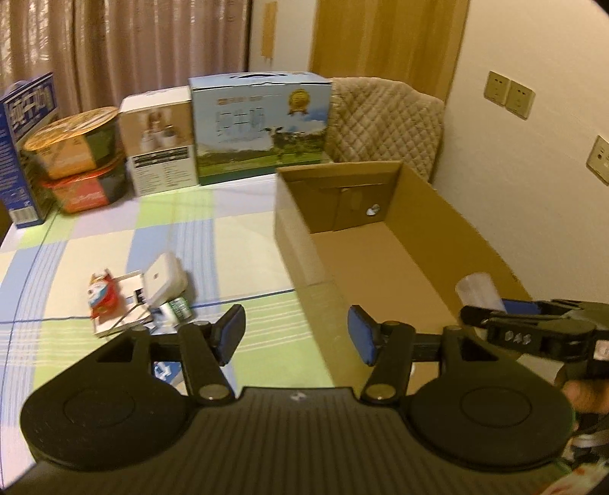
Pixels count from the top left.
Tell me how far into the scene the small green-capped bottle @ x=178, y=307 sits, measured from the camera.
around 320 mm
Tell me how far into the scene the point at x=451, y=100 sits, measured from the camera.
around 758 mm
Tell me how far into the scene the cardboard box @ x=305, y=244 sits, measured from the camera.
around 297 mm
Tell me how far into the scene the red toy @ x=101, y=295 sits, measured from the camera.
around 290 mm
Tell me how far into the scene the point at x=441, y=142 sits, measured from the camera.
around 857 mm
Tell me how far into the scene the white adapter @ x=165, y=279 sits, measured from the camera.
around 317 mm
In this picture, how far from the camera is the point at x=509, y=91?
around 543 mm
